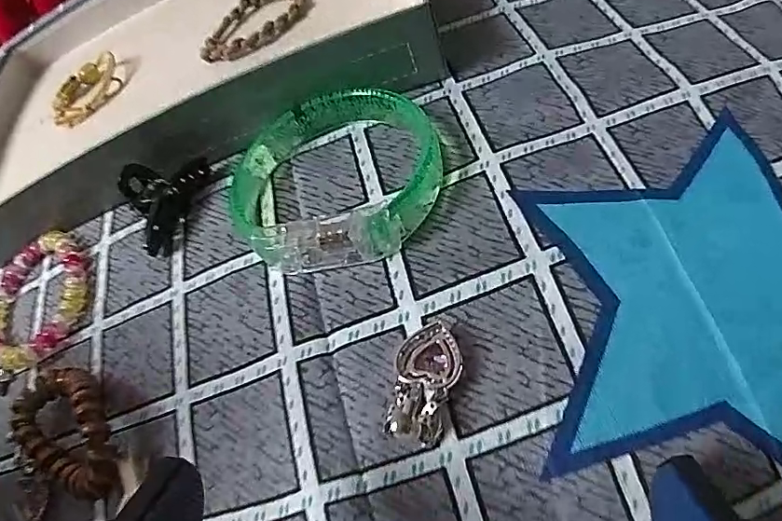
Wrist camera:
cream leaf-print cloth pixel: not in the image
